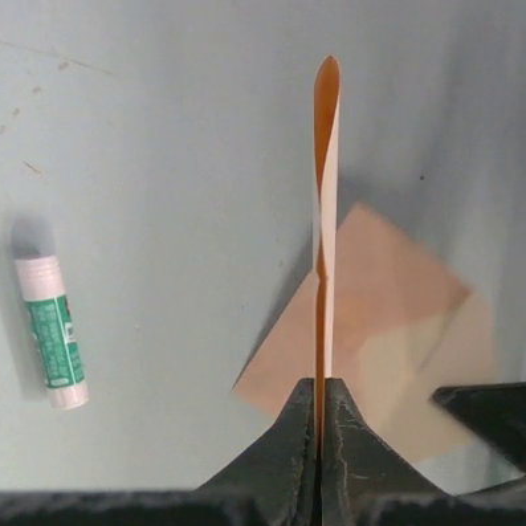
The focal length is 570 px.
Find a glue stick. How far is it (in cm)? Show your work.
Position in the image: (37, 270)
Edges: (35, 257), (71, 408)
Size in the image = sqrt((71 - 35)^2 + (408 - 257)^2) = 155 px
True size: about 8.1 cm
Depth = focal length * true size / size in the image = 570 * 8.1 / 155 = 29.8 cm
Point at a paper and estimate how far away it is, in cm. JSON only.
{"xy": [412, 318], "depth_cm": 44.8}
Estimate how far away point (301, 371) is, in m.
0.43
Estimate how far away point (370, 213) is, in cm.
44.7
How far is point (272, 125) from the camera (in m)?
0.38
